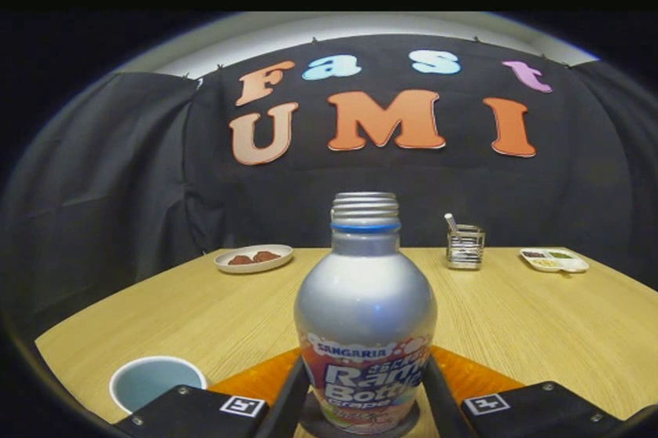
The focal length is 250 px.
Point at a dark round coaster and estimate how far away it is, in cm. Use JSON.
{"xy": [314, 421], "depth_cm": 14.9}
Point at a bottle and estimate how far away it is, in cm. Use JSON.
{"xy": [367, 312], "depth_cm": 9.3}
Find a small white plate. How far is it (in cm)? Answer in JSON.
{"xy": [244, 268], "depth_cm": 58.8}
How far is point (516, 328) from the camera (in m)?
0.278
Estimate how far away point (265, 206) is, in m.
0.882
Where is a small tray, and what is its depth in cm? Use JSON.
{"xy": [549, 258], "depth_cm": 51.7}
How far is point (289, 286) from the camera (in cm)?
50.0
